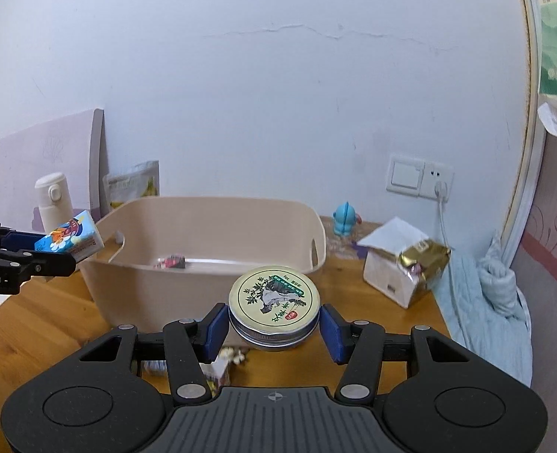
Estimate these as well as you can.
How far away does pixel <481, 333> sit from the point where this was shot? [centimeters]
35.6 cm.
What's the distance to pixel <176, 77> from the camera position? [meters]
0.593 m.
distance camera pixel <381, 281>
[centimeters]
40.7 cm.
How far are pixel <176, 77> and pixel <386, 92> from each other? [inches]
19.9 in.
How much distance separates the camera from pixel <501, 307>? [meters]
0.423 m.
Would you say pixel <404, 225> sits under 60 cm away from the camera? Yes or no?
Yes.
